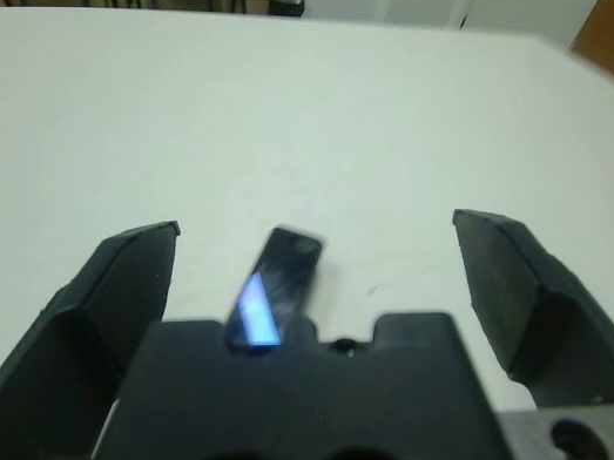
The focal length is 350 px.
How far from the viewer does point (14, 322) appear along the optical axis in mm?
143

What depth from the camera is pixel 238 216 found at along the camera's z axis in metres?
0.20

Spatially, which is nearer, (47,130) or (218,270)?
(218,270)

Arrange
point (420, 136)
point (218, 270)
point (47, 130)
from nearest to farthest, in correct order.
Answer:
point (218, 270), point (47, 130), point (420, 136)

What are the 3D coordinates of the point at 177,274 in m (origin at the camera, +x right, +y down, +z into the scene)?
(-0.063, 0.021, 0.169)

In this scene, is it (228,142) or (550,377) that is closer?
(550,377)

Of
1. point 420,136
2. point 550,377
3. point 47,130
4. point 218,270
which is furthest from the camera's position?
point 420,136

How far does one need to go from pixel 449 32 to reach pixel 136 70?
0.43 m

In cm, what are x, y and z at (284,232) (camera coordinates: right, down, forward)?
(-1.1, 0.2, 17.9)

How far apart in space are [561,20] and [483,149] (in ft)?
6.94

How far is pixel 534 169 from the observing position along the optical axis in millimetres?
280

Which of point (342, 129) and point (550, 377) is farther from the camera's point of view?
point (342, 129)

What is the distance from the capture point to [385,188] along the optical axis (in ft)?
0.78

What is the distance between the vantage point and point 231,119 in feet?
0.89

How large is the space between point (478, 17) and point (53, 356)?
291.9 centimetres

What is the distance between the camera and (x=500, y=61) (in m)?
0.45

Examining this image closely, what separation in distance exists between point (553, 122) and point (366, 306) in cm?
31.5

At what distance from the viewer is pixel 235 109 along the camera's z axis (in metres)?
0.28

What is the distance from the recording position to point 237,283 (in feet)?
0.56

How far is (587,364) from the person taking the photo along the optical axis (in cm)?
6.6

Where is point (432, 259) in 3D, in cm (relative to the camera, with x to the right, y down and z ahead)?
(7.2, 1.7, 19.7)

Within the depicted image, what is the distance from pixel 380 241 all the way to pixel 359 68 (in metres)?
0.25

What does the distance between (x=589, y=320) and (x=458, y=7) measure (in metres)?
2.98
